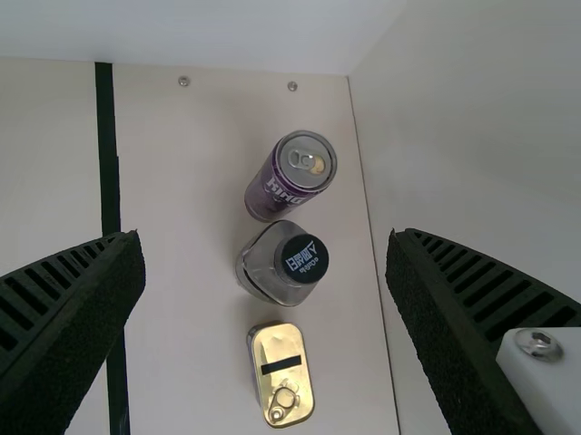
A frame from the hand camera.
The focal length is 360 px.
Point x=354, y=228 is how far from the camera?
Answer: 0.467 m
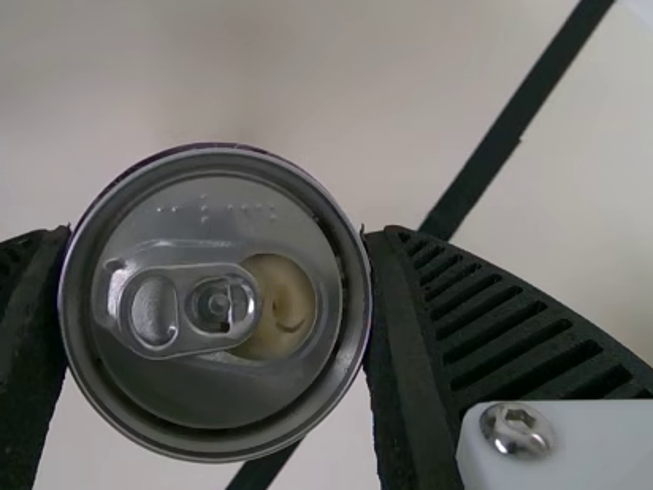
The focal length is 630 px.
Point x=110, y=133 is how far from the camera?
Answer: 0.325 m
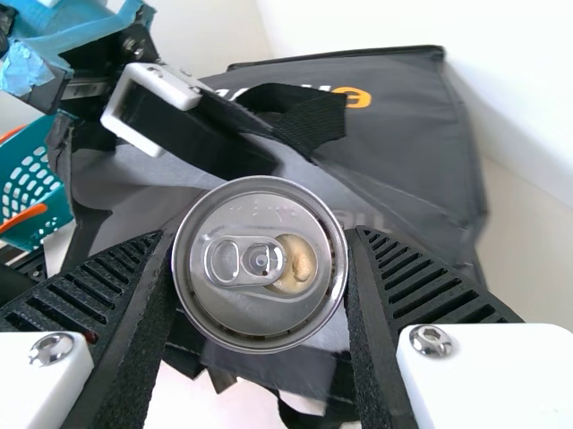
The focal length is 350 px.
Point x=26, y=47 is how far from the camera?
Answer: 0.127 m
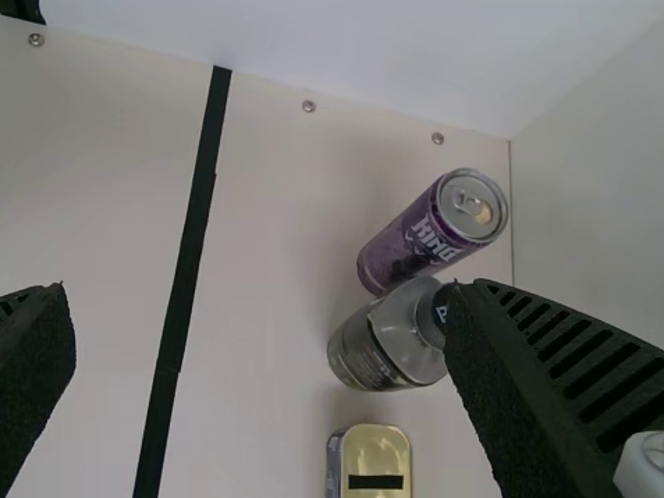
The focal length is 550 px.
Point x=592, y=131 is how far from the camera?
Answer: 0.492 m
